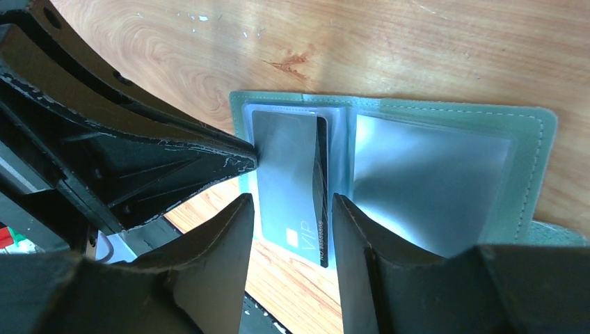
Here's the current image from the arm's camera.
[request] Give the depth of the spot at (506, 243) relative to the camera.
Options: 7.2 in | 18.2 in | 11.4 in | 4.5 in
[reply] 4.5 in
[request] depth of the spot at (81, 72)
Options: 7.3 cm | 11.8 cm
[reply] 11.8 cm
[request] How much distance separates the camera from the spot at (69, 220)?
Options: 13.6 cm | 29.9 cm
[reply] 13.6 cm
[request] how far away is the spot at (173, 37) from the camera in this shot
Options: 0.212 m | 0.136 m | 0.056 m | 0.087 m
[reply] 0.212 m
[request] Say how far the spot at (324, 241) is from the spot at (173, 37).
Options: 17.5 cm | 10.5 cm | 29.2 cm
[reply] 17.5 cm
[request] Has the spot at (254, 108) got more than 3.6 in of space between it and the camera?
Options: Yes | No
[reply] Yes
